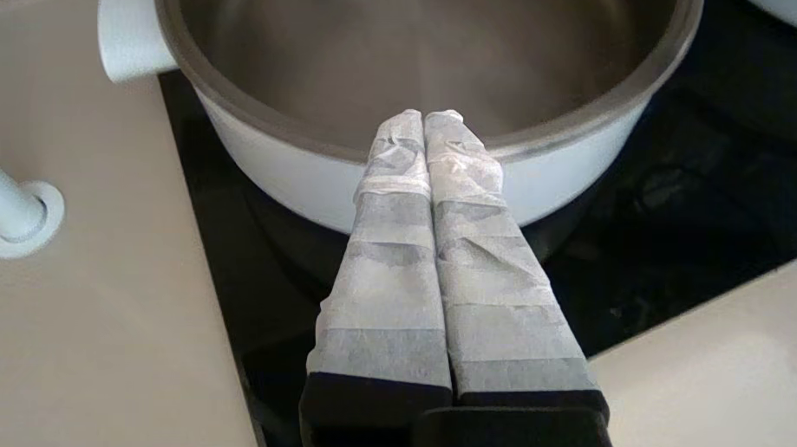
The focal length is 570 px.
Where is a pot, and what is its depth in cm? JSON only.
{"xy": [499, 6], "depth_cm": 44.4}
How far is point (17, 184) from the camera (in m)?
0.398
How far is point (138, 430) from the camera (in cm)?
30.9
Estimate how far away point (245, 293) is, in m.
0.348
